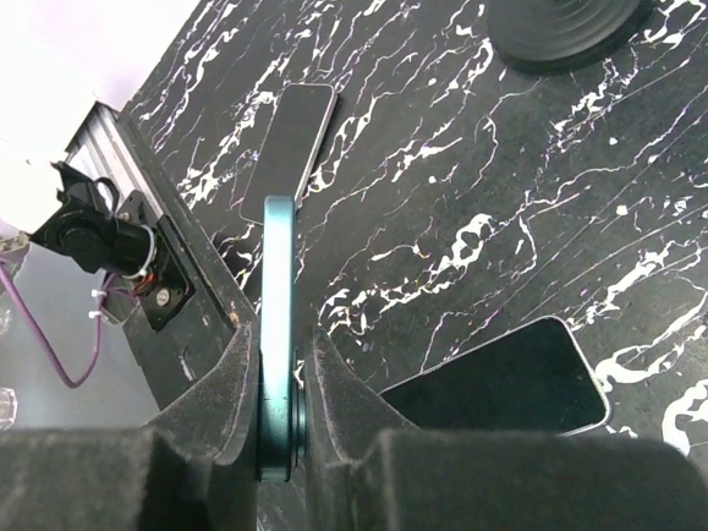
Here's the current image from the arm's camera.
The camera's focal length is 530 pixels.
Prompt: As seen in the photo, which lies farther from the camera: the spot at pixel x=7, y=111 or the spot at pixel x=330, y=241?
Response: That would be the spot at pixel x=7, y=111.

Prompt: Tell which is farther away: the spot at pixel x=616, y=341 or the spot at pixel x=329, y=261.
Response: Looks like the spot at pixel x=329, y=261.

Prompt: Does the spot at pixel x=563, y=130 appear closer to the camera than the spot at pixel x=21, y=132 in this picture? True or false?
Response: True.

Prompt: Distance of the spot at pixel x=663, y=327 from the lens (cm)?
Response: 32.5 cm or so.

